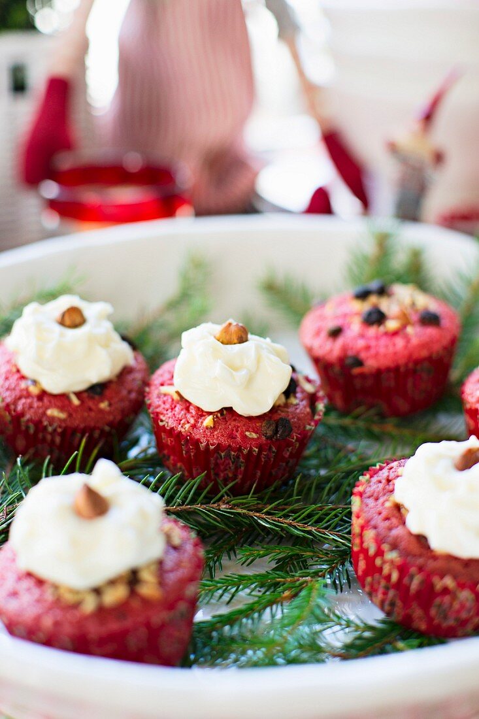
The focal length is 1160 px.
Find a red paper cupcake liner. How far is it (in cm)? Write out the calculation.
Pixel: (232, 459)
Edge pixels: (159, 453), (300, 459)
Apparent size = √((300 − 159)² + (459 − 453)²) = 141 px
Actual size ≈ 6.0 cm
Distance from the camera = focal length × actual size ÷ apparent size = 1160 × 6.0 ÷ 141 = 49.4 cm
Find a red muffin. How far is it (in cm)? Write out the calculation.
Pixel: (232, 434)
Edge pixels: (153, 430), (310, 437)
Apparent size = √((310 − 153)² + (437 − 430)²) = 157 px
Actual size ≈ 6.7 cm
Distance from the camera = focal length × actual size ÷ apparent size = 1160 × 6.7 ÷ 157 = 49.5 cm
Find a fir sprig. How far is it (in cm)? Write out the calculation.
Pixel: (174, 314)
Edge pixels: (145, 356), (207, 263)
Apparent size = √((207 − 145)² + (356 − 263)²) = 112 px
Actual size ≈ 5.9 cm
Distance from the camera = focal length × actual size ÷ apparent size = 1160 × 5.9 ÷ 112 = 61.1 cm
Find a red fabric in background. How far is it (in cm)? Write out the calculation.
Pixel: (47, 132)
Edge pixels: (30, 184), (64, 79)
Apparent size = √((64 − 30)² + (184 − 79)²) = 110 px
Actual size ≈ 6.9 cm
Distance from the camera = focal length × actual size ÷ apparent size = 1160 × 6.9 ÷ 110 = 72.8 cm
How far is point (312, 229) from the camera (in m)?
0.685
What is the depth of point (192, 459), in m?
0.497
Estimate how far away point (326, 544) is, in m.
0.478
